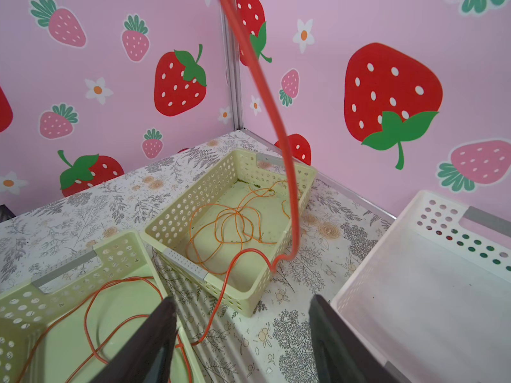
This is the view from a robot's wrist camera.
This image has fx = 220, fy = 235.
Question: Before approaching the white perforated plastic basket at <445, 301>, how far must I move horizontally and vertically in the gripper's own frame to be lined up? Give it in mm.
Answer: right 299 mm; down 194 mm

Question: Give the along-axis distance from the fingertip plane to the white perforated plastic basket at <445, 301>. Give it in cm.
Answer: 14.5 cm

